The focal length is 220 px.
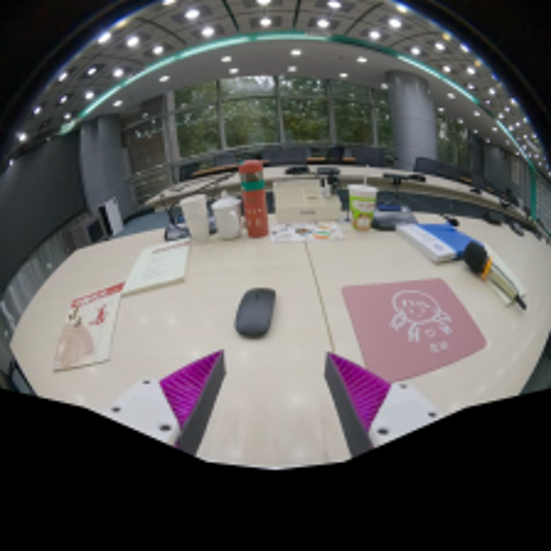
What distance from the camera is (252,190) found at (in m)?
0.553

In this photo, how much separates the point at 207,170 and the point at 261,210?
3348 millimetres

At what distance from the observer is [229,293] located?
41.3 cm

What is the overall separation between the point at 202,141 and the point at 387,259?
5.295 meters

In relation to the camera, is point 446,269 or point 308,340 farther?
point 446,269

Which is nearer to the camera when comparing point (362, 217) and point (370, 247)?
point (370, 247)

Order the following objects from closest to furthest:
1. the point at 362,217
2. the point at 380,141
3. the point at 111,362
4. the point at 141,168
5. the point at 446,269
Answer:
the point at 111,362 → the point at 446,269 → the point at 362,217 → the point at 141,168 → the point at 380,141

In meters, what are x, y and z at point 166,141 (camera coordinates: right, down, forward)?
(-2.652, -3.219, 3.927)

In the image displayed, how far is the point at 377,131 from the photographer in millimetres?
4370

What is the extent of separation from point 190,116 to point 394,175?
4812mm

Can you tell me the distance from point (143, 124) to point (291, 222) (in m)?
5.631

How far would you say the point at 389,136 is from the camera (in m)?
4.419

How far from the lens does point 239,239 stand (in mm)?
626

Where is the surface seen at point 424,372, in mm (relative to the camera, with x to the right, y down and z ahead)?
(207, 136, 221)

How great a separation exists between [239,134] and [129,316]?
17.117 ft

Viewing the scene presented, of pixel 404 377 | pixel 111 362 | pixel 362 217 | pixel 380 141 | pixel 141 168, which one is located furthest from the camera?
pixel 380 141

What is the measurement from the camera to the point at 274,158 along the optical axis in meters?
2.777

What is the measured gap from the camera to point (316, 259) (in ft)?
1.623

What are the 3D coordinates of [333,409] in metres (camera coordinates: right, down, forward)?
(0.067, 0.158, 0.209)

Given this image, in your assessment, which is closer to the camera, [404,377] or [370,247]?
[404,377]

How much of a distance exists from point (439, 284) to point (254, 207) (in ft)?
1.676

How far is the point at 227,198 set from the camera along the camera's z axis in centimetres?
59.2

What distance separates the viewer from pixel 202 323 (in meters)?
0.349
